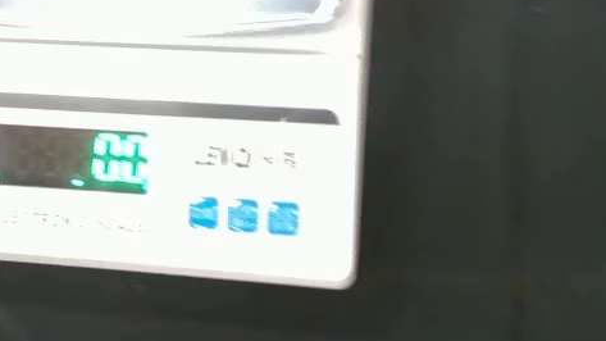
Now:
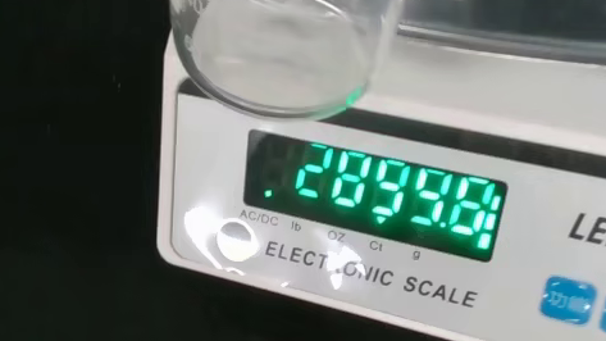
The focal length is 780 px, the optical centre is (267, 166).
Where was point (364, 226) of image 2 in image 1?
[60, 183]
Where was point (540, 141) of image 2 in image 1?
[165, 99]
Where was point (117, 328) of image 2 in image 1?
out of view
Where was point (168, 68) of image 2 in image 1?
out of view
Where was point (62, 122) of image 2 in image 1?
out of view
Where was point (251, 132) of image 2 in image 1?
out of view
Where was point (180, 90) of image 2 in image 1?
out of view
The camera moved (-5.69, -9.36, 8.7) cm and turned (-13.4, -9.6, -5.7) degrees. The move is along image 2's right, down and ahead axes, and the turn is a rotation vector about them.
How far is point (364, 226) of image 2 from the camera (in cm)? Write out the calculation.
Same point in image 1: (60, 183)
Lens distortion: small
Corrected for the turn = (60, 183) rotated by (13.4, 9.6, 5.7) degrees = (201, -14)
Disparity in y = -14 - 226 = -240 px
Pixels from centre = -14 - 166 = -180 px
Depth = (focal length * move down - pixels from centre * move ahead) / disparity = (780 * (-9.36) - (-180) * 8.7) / (-240) = (-7300.8 - (-1566)) / (-240) = -5734.8 / (-240) = 23.9 cm
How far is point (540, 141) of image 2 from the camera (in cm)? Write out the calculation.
Same point in image 1: (165, 99)
Lens distortion: small
Corrected for the turn = (165, 99) rotated by (13.4, 9.6, 5.7) degrees = (312, -95)
Disparity in y = -95 - 141 = -236 px
Pixels from centre = -95 - 166 = -261 px
Depth = (focal length * move down - pixels from centre * move ahead) / disparity = (780 * (-9.36) - (-261) * 8.7) / (-236) = (-7300.8 - (-2270.7)) / (-236) = -5030.1 / (-236) = 21.3 cm
